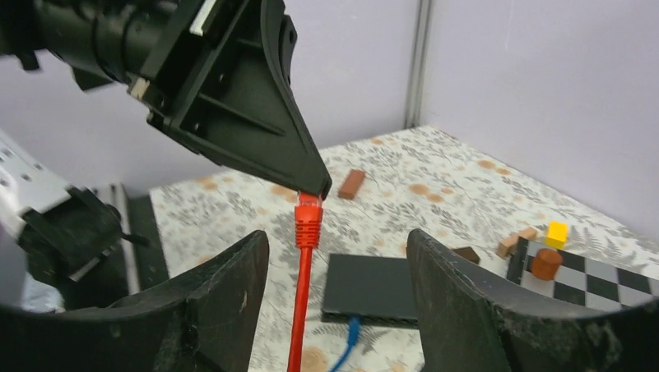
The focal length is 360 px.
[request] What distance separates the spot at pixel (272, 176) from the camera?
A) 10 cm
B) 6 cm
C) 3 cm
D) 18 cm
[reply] D
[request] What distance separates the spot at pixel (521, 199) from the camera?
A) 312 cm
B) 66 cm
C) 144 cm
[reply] B
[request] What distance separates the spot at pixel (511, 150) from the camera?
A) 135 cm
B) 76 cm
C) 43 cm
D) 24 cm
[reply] B
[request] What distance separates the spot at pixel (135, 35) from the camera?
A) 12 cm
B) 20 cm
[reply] B
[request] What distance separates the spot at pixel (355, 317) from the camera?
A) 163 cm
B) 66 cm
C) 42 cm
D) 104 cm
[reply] C
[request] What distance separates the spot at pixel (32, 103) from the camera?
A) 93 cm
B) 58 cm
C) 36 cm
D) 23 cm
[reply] B
